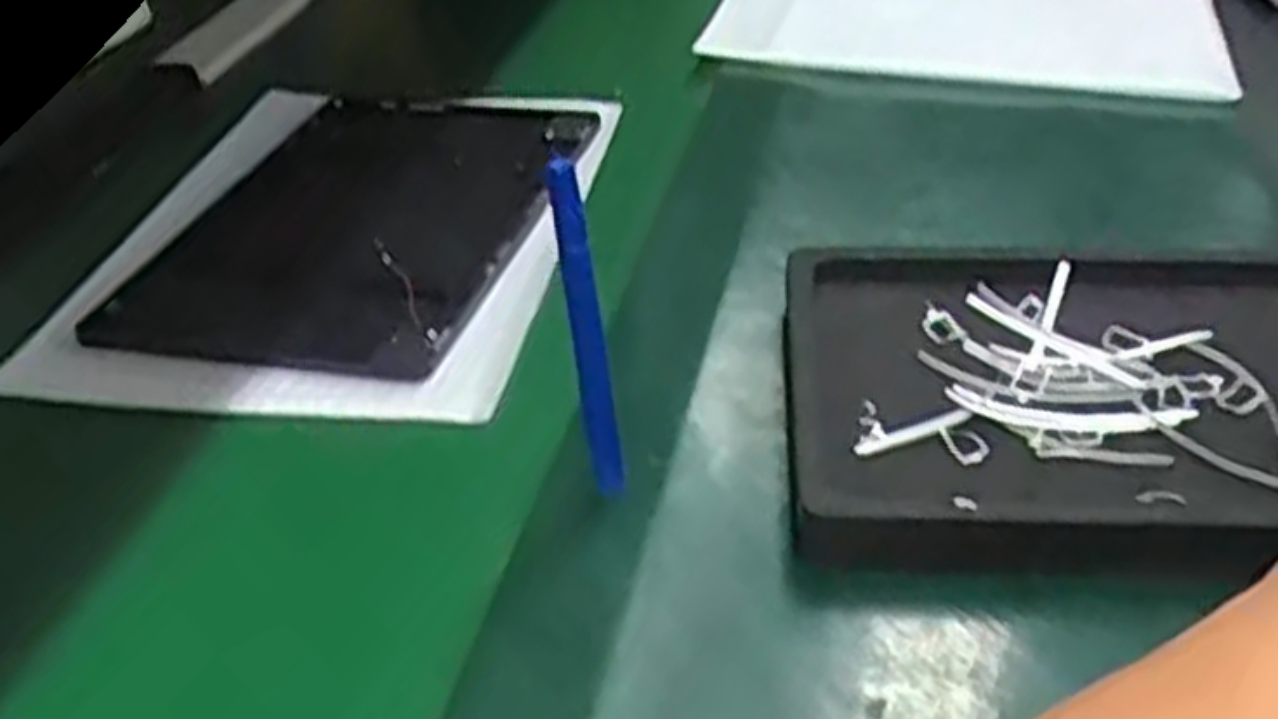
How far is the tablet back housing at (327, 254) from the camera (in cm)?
58.1
